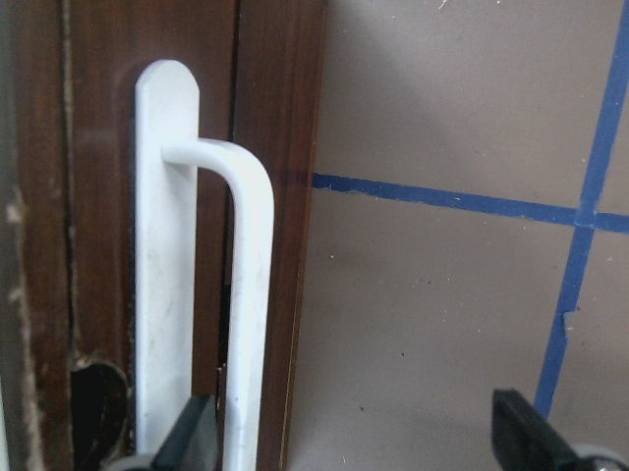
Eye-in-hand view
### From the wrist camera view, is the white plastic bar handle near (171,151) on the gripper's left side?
yes

